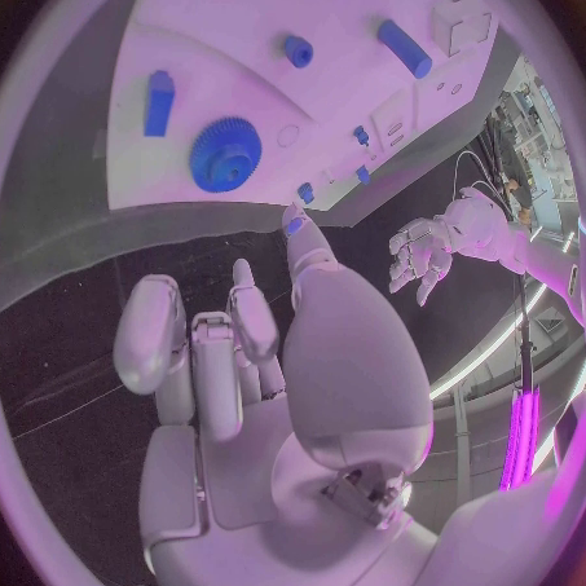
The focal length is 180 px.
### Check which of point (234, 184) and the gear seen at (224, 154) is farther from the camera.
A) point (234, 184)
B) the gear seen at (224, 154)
A)

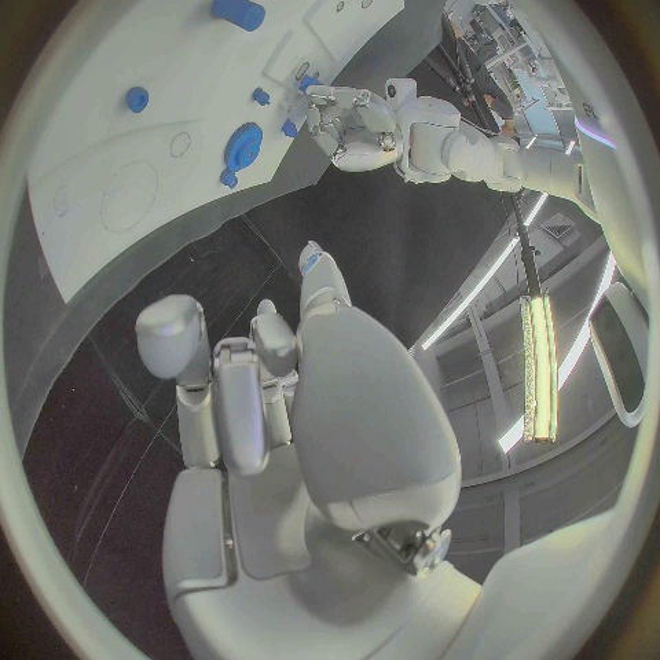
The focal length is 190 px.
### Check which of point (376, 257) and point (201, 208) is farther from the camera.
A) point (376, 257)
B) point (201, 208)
A)

